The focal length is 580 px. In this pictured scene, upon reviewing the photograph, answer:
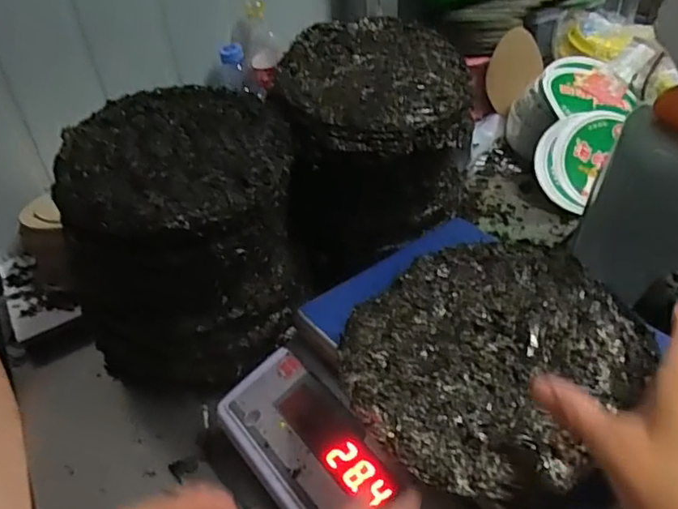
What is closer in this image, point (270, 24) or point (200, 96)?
point (200, 96)

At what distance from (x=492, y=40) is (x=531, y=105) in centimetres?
12.6

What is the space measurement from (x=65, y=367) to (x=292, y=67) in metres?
0.394

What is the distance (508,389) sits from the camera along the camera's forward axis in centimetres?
38.2

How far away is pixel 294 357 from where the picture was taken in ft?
1.652

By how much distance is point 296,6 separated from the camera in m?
0.799

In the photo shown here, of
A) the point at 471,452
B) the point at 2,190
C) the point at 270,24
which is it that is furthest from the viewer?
the point at 270,24

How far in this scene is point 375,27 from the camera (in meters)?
0.653

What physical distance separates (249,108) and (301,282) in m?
0.179

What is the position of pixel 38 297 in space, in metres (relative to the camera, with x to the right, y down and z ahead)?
(-0.343, 0.049, 0.666)

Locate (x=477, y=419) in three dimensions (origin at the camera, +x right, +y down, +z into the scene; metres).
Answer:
(0.088, 0.105, 0.369)

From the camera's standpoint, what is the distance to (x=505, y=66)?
0.906 m

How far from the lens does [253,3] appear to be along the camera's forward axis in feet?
2.479

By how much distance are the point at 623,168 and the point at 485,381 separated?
0.314 m

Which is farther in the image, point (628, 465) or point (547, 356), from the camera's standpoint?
point (547, 356)

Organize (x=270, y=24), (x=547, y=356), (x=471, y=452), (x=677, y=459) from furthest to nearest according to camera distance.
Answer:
(x=270, y=24) → (x=547, y=356) → (x=471, y=452) → (x=677, y=459)

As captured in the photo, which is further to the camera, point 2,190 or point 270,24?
point 270,24

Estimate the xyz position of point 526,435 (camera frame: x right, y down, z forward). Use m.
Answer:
(0.115, 0.111, 0.357)

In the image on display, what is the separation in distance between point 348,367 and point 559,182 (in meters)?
0.496

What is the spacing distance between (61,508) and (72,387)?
0.140m

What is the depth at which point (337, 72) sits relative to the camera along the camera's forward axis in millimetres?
596

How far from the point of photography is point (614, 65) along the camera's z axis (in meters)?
0.840

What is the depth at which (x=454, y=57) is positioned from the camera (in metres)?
0.624
